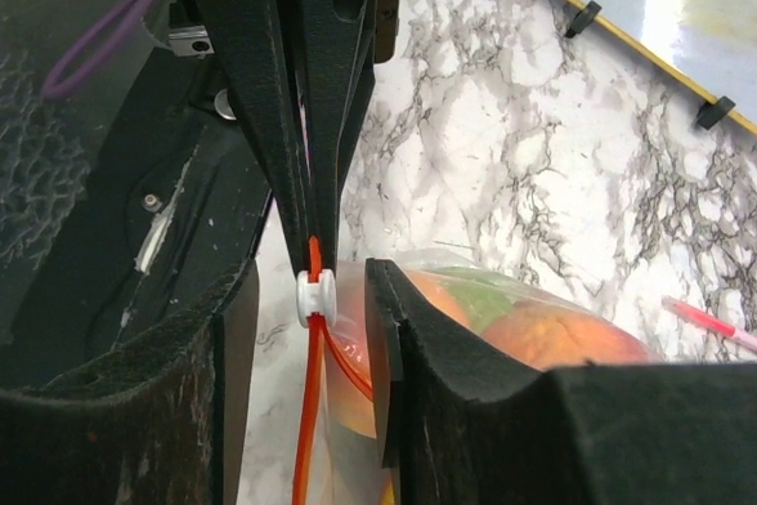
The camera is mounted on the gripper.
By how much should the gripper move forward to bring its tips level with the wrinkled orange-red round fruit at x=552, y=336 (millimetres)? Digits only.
15
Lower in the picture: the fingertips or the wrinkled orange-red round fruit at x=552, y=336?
the wrinkled orange-red round fruit at x=552, y=336
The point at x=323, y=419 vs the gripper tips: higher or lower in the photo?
lower
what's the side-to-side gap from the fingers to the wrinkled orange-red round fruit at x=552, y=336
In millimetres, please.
90 to the right
